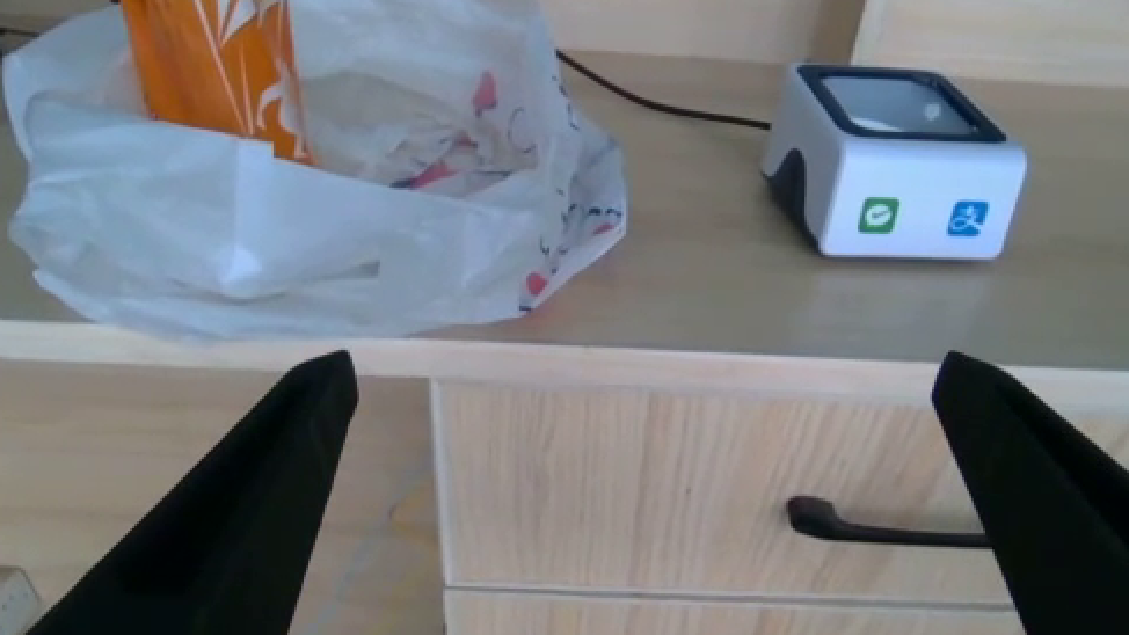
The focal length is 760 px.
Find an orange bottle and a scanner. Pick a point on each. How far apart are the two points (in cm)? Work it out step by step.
Orange bottle: at (202, 45), depth ≈ 27.9 cm
Scanner: at (898, 161), depth ≈ 34.6 cm
Offset across the image ≈ 28.7 cm
Depth offset = 34.6 - 27.9 = 6.7 cm
Straight-line distance = √(offset across the image² + depth offset²) = √(28.7² + 6.7²) = 29.5 cm
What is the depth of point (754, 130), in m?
0.530
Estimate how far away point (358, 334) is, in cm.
26.2
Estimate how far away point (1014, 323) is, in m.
0.321
